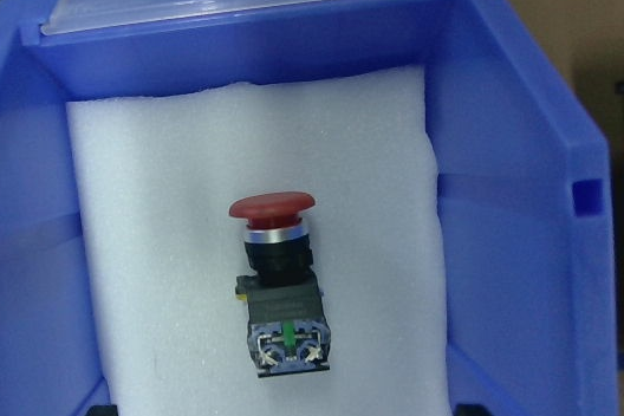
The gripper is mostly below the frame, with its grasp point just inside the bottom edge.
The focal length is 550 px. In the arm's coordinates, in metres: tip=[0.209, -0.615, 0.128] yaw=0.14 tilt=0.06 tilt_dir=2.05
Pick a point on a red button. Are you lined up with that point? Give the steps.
Red button: at (271, 210)
Spot straight below the gripper: (282, 339)
Gap right in the picture ≈ -0.004 m
Gap up in the picture ≈ 0.056 m
Picture right, in the arm's axes = (cos(yaw), sin(yaw)) = (cos(0.14), sin(0.14)) = (0.990, 0.140)
Picture up, in the arm's axes = (-sin(yaw), cos(yaw)) = (-0.140, 0.990)
Move = gap right * picture right + gap up * picture up = -0.004 * (0.990, 0.140) + 0.056 * (-0.140, 0.990) = (-0.012, 0.055) m
Target = tip + move = (0.209, -0.615) + (-0.012, 0.055) = (0.197, -0.560) m
Distance to move = sqrt((-0.012)^2 + 0.055^2) = 0.056 m
Lined up (within 0.02 m)? 0.056 >= 0.02, so no
